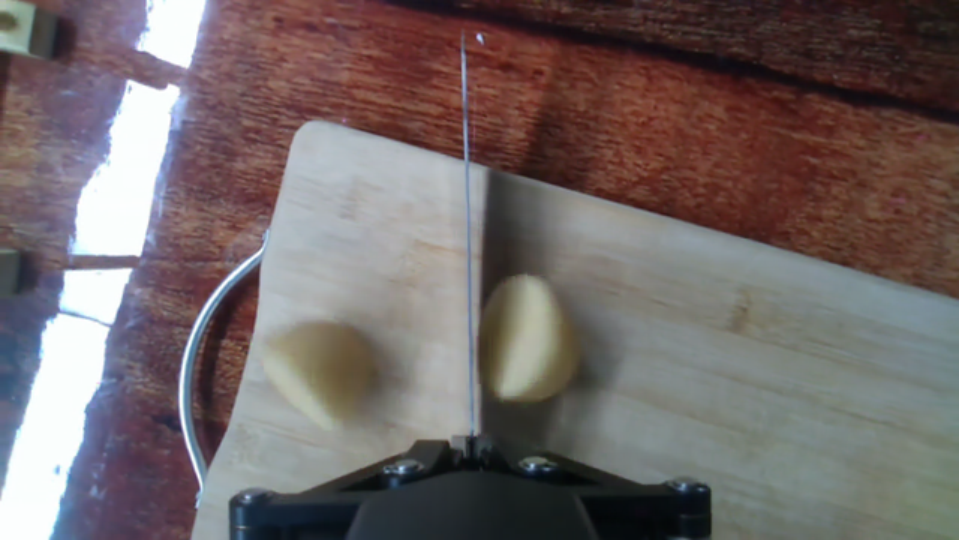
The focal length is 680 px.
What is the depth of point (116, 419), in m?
0.323
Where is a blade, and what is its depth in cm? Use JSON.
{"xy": [465, 129], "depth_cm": 30.0}
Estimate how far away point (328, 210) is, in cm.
29.3
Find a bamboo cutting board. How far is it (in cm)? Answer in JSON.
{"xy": [767, 384], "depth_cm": 28.7}
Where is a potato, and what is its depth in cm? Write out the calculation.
Position in the image: (528, 336)
Endpoints: (529, 276), (529, 401)
Span in pixels = 401 - 276 = 125 px
Real span: about 4.5 cm
Distance from the camera = focal length * real span / span in pixels = 680 * 4.5 / 125 = 24.5 cm
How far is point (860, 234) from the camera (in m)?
0.298
